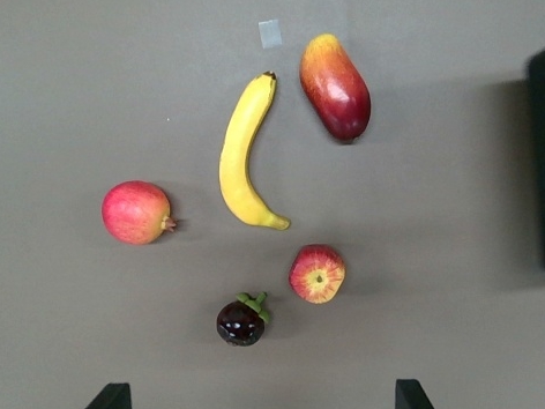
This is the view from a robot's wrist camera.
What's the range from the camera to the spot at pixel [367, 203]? I'd estimate 0.565 m.
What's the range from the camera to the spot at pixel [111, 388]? I'd estimate 0.143 m.
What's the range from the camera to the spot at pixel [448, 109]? I'd estimate 0.539 m.
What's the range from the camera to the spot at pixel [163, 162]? I'd estimate 0.575 m.
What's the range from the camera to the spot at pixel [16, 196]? I'd estimate 0.596 m.
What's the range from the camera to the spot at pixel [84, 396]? I'd estimate 0.640 m.
